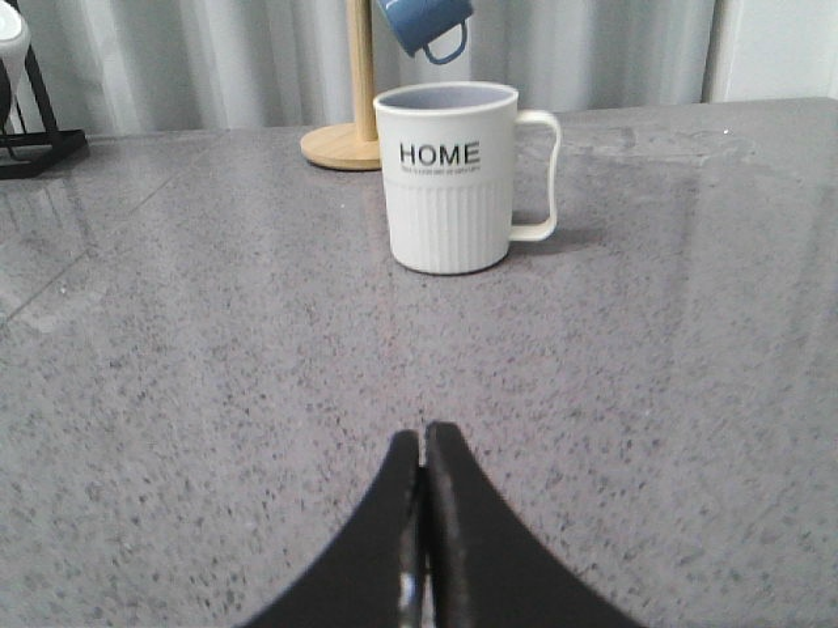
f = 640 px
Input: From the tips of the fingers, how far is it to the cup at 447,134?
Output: approximately 0.262 meters
